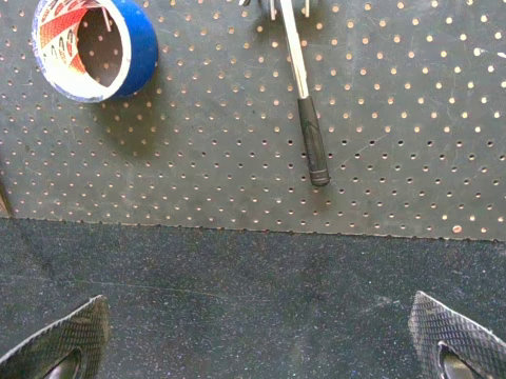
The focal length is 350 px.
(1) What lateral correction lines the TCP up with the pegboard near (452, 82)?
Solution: right 6.2 inches
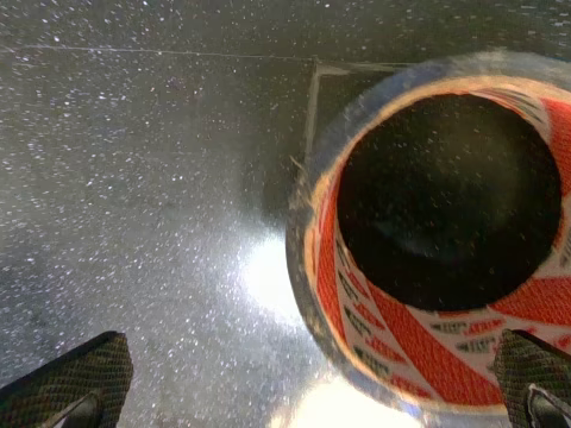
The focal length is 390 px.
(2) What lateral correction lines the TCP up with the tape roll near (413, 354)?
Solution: right 1.1 inches
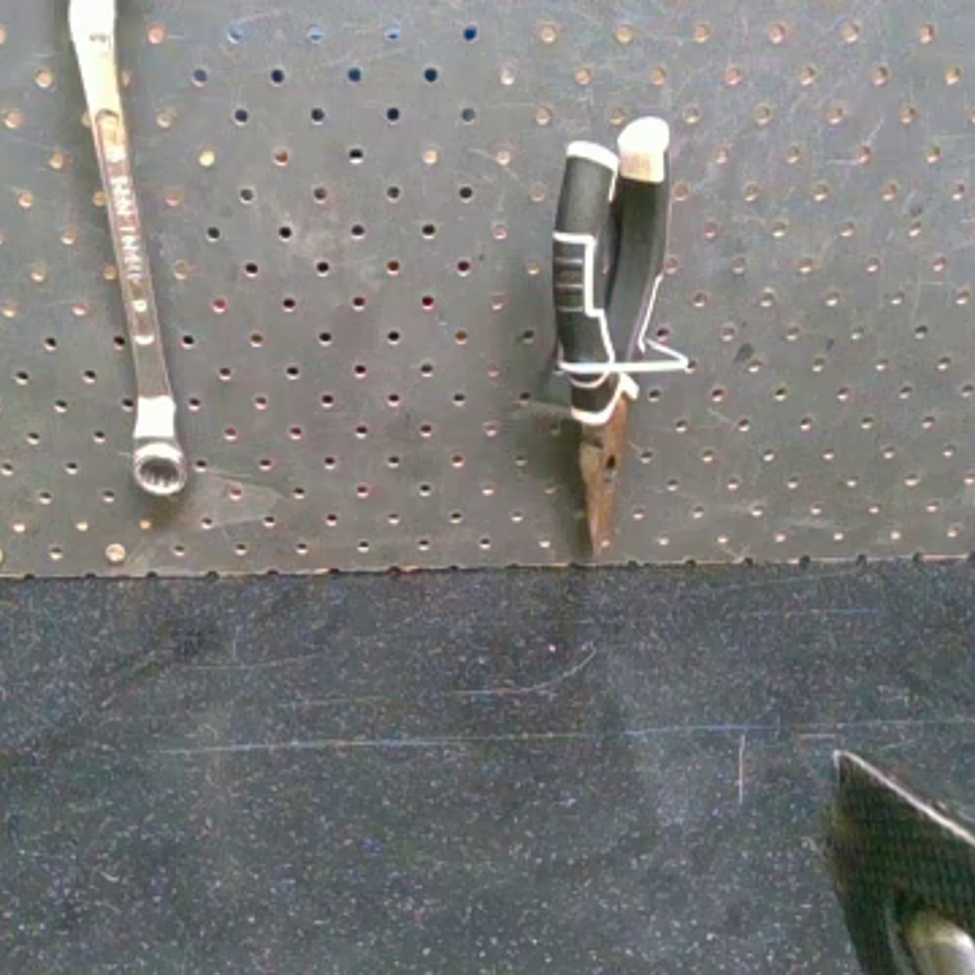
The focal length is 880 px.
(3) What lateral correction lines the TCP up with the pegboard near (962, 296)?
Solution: right 8.1 inches
